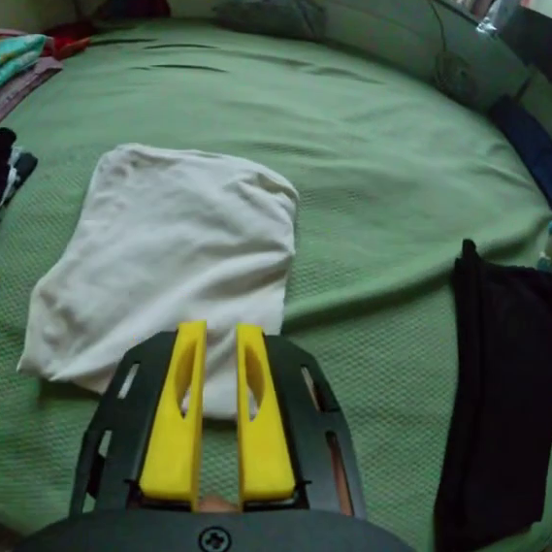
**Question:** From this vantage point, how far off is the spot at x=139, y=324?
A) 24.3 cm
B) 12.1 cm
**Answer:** A

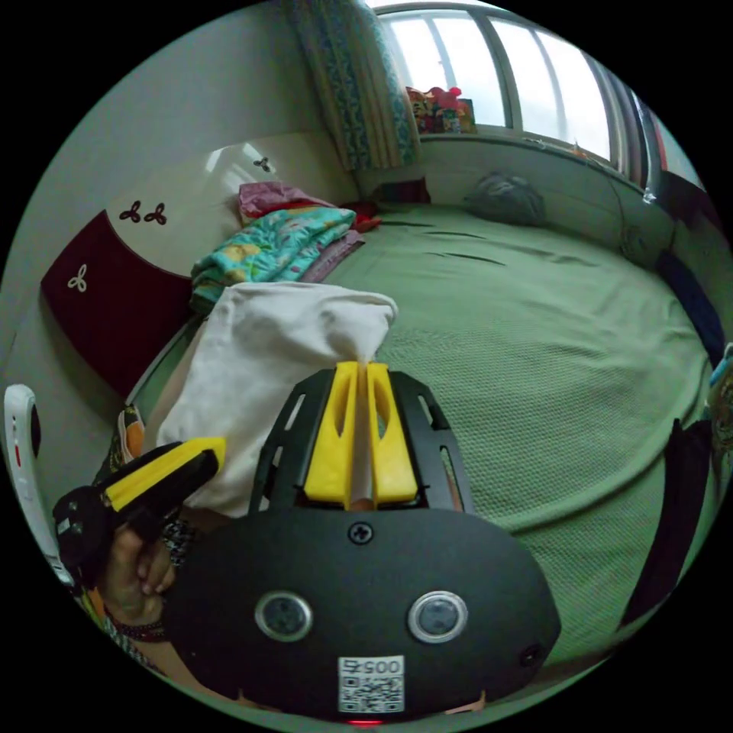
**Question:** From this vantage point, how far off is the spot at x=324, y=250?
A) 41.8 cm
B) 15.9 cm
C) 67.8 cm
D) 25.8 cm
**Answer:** C

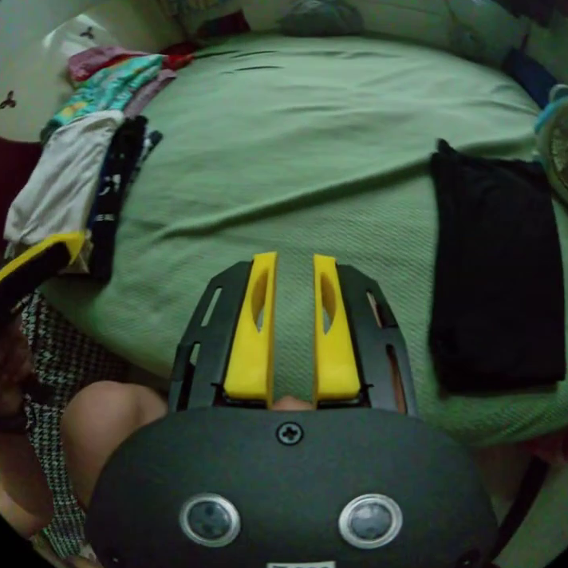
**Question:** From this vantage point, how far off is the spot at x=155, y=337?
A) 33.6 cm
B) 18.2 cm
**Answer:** A

